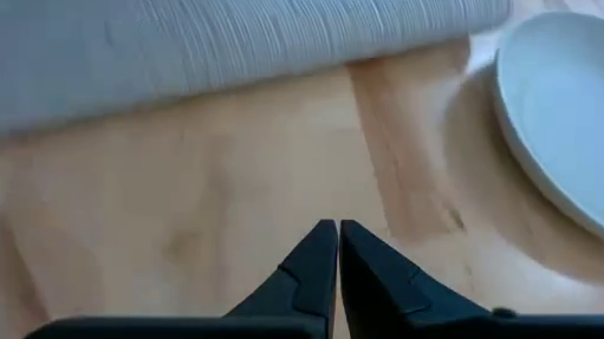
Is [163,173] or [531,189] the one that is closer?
[163,173]

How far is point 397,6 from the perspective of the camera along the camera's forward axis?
0.826 feet

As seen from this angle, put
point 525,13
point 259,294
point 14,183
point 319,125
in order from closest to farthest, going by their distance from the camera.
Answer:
point 259,294
point 14,183
point 319,125
point 525,13

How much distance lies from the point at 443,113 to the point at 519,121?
0.057 meters

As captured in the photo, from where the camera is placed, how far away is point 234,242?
7.76 inches

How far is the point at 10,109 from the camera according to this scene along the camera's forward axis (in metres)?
0.198

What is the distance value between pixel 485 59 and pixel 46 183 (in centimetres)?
31.1

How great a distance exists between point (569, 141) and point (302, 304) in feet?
0.948

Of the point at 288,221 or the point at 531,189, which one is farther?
the point at 531,189

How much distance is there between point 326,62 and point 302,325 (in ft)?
0.773

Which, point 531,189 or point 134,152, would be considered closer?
point 134,152

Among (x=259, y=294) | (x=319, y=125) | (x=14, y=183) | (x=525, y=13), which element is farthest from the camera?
(x=525, y=13)

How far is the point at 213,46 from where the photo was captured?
8.75 inches

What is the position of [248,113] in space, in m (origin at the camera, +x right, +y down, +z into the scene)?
(-0.032, -0.034, 0.238)

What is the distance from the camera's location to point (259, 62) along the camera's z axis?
0.767 ft

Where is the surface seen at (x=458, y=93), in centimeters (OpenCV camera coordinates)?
(11.5, -5.5, 27.8)

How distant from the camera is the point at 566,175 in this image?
0.254 metres

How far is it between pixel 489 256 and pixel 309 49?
16.6 centimetres

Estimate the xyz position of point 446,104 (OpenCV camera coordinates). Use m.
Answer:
(0.103, -0.046, 0.271)

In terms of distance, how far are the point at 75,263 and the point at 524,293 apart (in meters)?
0.235

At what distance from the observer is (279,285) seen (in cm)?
6.7

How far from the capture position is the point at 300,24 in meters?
0.235

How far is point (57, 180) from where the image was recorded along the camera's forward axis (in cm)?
19.8
